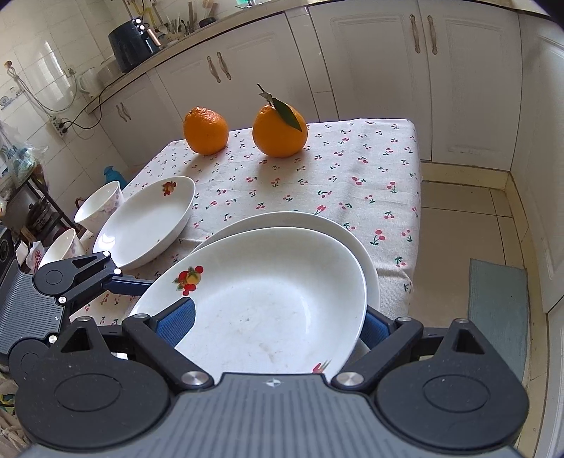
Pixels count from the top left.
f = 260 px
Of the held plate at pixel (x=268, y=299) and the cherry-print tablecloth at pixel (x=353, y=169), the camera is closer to the held plate.
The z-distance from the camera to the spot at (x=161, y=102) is 121.5 centimetres.
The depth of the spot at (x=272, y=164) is 37.6 centimetres.
